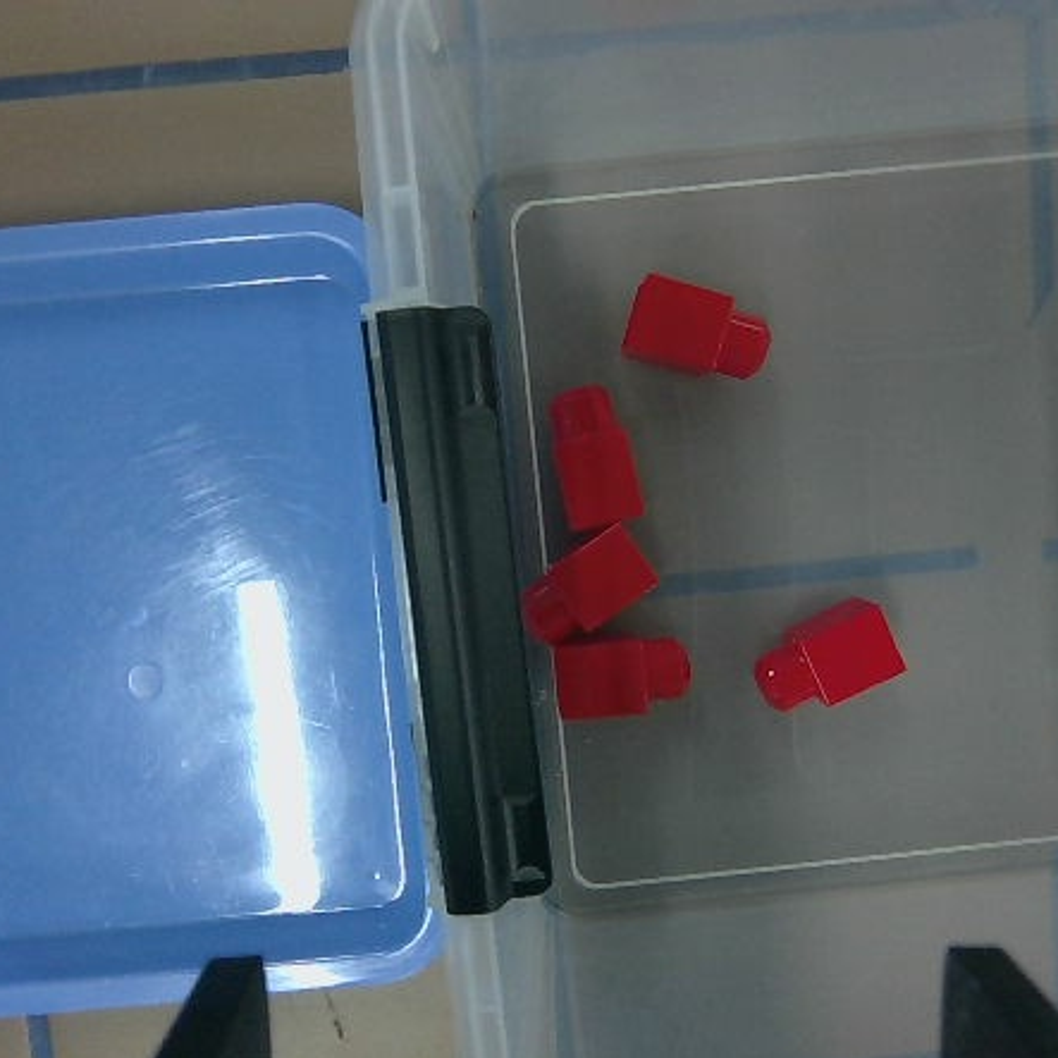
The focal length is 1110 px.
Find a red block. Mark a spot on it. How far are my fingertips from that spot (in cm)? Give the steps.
Where the fingertips would meet: pixel (598, 974), depth ≈ 16.0 cm
Red block: pixel (837, 655), depth ≈ 46.5 cm
Forward = object depth - fingertip depth = 46.5 - 16.0 = 30.5 cm
Right of the fingertips ≈ 12.4 cm
Down from the fingertips ≈ -2.5 cm
Straight-line distance = √(forward² + right² + down²) = √(30.5² + 12.4² + (-2.5)²) = 33.0 cm
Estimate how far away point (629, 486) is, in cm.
45.4
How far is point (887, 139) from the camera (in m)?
0.480
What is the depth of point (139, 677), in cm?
49.8
